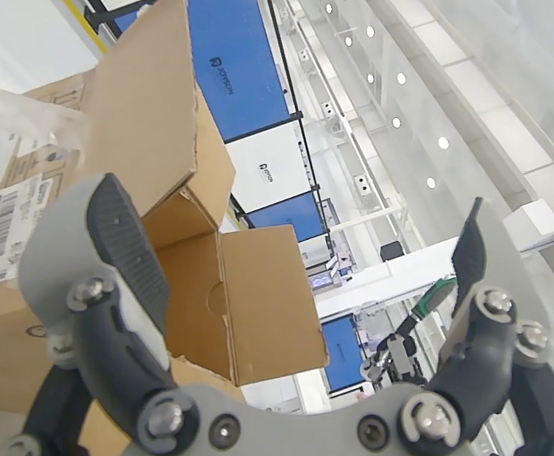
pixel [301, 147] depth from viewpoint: 3.78 meters
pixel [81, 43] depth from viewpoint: 1.96 meters
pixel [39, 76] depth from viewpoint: 1.56 meters
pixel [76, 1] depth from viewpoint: 2.01 meters
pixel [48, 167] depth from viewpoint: 0.27 meters
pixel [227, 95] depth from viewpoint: 2.96 meters
